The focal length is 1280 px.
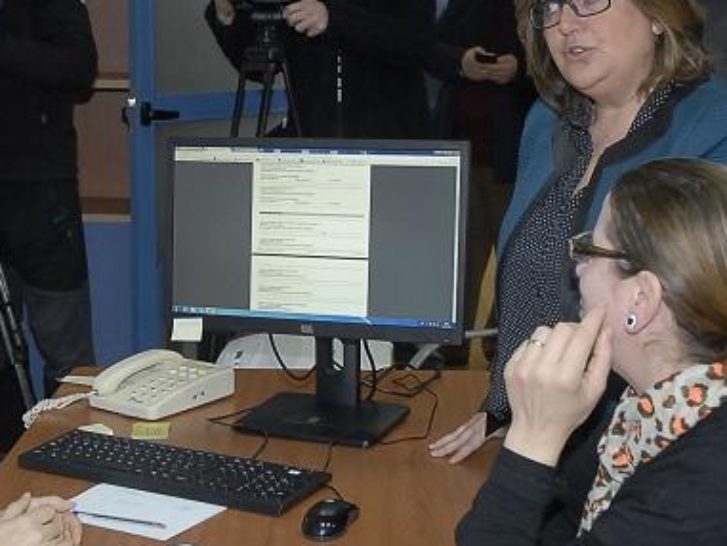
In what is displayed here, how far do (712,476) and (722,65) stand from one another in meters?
3.04

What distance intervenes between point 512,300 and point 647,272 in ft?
2.34

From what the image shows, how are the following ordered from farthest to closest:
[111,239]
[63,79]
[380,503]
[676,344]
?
[111,239]
[63,79]
[380,503]
[676,344]

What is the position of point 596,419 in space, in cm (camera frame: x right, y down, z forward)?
(33, 21, 184)

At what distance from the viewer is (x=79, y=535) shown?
1.53 meters

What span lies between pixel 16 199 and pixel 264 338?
1.08 metres

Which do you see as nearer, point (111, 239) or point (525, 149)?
point (525, 149)

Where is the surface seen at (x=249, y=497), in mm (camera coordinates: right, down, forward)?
(-151, 295, 1676)

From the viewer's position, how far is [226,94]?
3.98 m

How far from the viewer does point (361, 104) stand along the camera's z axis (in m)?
3.41

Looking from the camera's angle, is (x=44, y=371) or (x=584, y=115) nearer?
(x=584, y=115)

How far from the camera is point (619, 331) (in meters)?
1.38

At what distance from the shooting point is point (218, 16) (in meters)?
3.26

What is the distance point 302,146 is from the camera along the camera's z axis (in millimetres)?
2008

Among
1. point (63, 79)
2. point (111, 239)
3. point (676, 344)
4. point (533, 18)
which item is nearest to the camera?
point (676, 344)

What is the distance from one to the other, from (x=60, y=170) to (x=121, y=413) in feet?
4.71

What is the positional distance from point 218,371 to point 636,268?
3.31 ft

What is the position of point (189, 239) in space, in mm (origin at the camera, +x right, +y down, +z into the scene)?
(-284, -55, 2077)

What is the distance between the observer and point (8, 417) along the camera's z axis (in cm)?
346

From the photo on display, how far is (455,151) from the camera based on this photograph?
196 cm

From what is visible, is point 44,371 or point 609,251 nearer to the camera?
point 609,251

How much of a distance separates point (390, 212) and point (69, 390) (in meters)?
0.67

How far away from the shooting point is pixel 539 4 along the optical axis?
2007 millimetres
